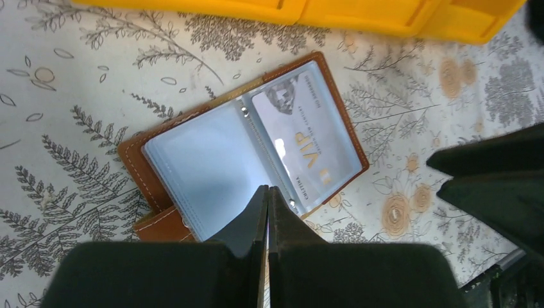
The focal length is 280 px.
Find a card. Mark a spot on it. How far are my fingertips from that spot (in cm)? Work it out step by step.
Where the fingertips would meet: at (269, 191), depth ~ 14.9 cm
Card: at (299, 115), depth ~ 19.4 cm
Forward = object depth - fingertip depth = 19.4 - 14.9 = 4.5 cm
Right of the fingertips ~ 2.0 cm
Down from the fingertips ~ -4.8 cm
Straight-line distance = sqrt(forward**2 + right**2 + down**2) = sqrt(4.5**2 + 2.0**2 + (-4.8)**2) = 6.9 cm
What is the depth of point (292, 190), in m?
0.191
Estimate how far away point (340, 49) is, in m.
0.228
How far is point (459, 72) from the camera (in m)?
0.317
